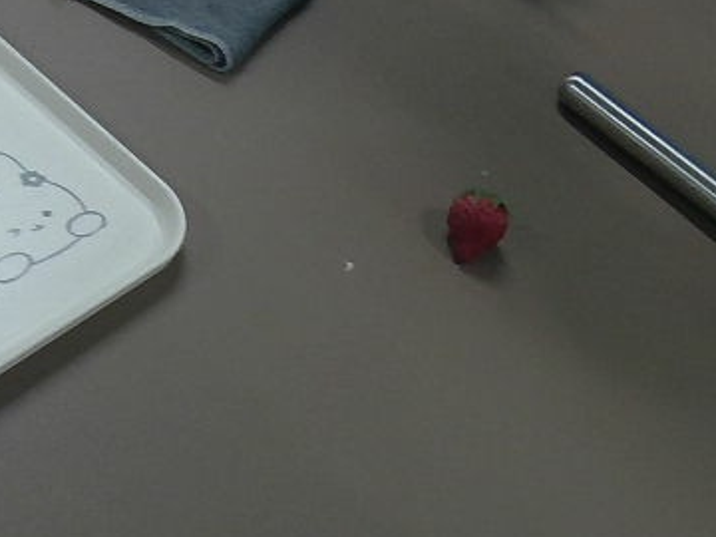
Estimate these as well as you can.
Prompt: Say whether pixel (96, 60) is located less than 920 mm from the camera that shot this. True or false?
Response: true

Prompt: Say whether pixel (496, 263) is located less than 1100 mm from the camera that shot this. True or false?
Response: true

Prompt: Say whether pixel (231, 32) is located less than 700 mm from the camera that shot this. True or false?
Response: true

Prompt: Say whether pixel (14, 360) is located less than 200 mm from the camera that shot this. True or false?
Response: false

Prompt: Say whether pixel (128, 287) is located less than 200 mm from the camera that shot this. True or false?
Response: false

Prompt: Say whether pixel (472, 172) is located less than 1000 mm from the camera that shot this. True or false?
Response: true

